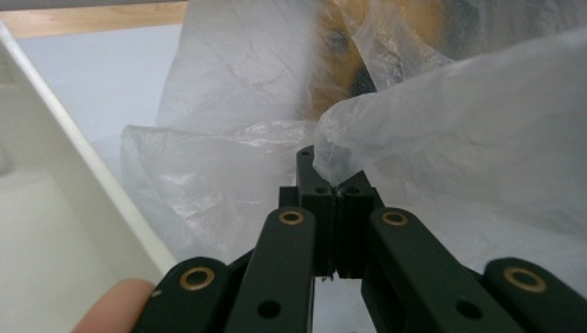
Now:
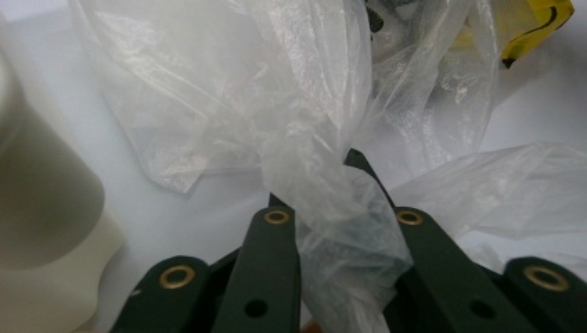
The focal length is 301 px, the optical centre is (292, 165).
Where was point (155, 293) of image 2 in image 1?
on the gripper
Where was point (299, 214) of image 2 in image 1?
moved
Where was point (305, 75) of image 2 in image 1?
hidden
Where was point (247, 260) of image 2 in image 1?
on the gripper
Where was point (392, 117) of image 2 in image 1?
hidden
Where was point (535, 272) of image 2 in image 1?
on the gripper
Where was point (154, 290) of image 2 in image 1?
on the gripper
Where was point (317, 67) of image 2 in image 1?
hidden
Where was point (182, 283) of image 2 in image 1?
on the gripper
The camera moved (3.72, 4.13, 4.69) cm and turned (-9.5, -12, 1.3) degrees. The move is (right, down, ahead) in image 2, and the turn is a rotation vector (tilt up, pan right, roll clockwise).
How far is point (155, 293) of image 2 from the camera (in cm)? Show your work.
Same point in image 1: it moves with the camera, so can't triangulate
Depth ≈ 5.6 cm
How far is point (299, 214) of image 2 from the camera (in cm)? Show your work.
Same point in image 1: it moved, so can't triangulate
Depth ≈ 8.0 cm
